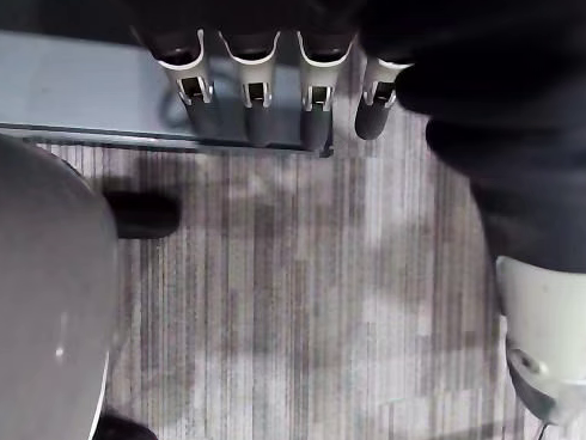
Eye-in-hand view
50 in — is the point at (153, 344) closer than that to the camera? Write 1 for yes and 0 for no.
1
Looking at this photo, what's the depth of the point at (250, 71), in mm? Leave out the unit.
130
